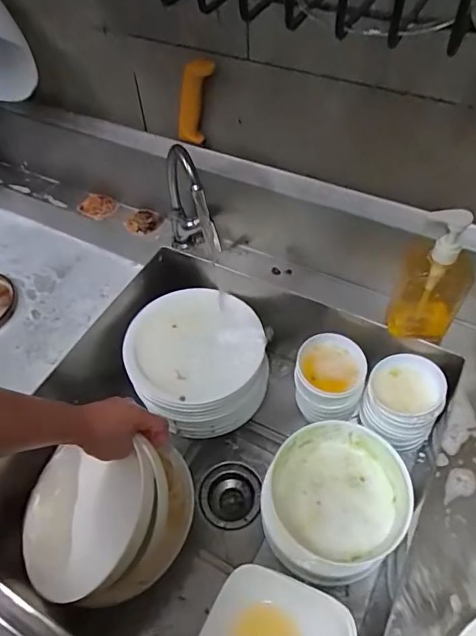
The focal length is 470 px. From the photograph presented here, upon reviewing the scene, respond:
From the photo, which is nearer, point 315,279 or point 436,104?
point 436,104

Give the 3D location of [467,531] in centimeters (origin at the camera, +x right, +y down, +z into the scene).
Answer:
(26.5, 24.7, 53.9)

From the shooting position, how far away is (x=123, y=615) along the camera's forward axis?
691 millimetres

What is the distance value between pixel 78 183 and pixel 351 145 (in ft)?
2.055

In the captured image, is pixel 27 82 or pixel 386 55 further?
pixel 27 82

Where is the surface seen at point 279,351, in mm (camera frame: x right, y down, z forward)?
(87, 71, 990)

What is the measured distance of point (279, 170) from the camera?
0.716 m

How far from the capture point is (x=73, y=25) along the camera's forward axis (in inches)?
29.54

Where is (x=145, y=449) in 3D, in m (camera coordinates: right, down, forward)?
(-0.127, 0.180, 0.642)

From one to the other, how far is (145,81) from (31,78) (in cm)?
18.9

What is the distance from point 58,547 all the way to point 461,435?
59.1cm

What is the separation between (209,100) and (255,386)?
1.478 feet

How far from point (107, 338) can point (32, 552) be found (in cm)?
35.8

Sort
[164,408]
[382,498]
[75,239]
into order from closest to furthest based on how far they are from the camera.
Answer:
[382,498], [164,408], [75,239]

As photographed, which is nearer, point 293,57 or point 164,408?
point 293,57

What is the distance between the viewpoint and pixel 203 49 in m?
0.679

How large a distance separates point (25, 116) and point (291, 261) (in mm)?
599

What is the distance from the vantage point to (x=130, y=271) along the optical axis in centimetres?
94.8

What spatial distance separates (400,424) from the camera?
2.297 feet

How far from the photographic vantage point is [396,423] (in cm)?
70.0

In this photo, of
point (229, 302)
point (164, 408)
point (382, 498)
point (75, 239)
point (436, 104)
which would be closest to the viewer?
point (436, 104)

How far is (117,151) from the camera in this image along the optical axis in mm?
863

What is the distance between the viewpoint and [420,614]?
1.669ft
